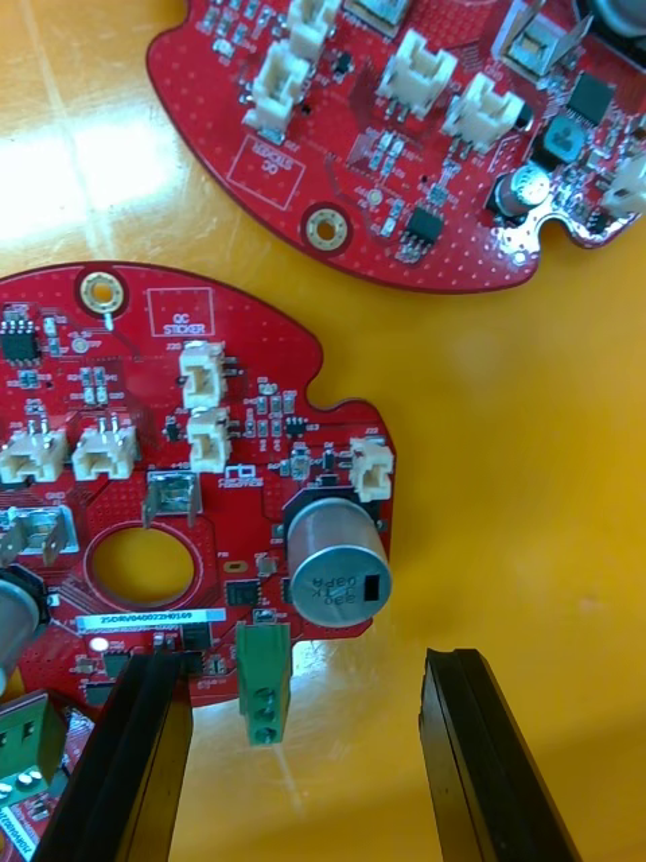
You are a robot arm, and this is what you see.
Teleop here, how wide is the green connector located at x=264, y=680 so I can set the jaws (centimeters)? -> 1.0
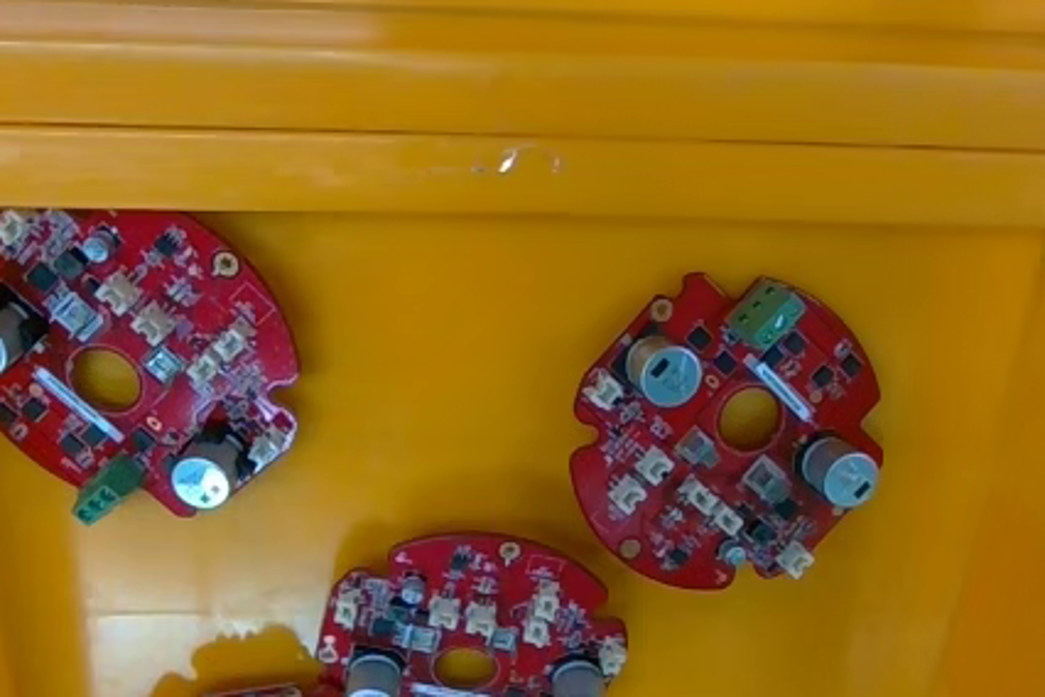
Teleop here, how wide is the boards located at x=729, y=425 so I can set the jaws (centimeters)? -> 9.0
